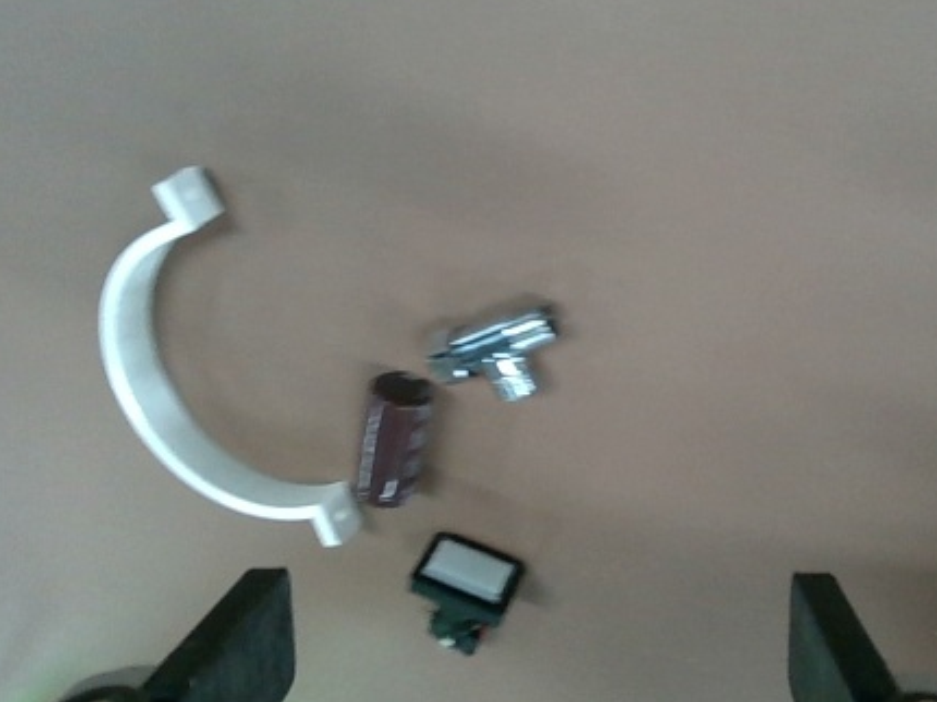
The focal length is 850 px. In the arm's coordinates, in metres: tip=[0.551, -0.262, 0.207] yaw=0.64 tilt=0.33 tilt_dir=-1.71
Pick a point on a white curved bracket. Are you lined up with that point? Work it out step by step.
White curved bracket: pixel (138, 378)
Spot straight below the gripper: (685, 288)
Error right in the picture ≈ -0.282 m
Error up in the picture ≈ -0.061 m
Picture right, in the arm's axes = (cos(yaw), sin(yaw)) = (cos(0.64), sin(0.64)) = (0.802, 0.597)
Picture up, in the arm's axes = (-sin(yaw), cos(yaw)) = (-0.597, 0.802)
Move = error right × picture right + error up × picture up = -0.282 × (0.802, 0.597) + (-0.061) × (-0.597, 0.802) = (-0.190, -0.217) m
Goal = tip + move = (0.551, -0.262) + (-0.190, -0.217) = (0.361, -0.479) m
Length of the move = √((-0.190)² + (-0.217)²) = 0.288 m
Lined up (within 0.02 m)? 0.288 ≥ 0.02, so no
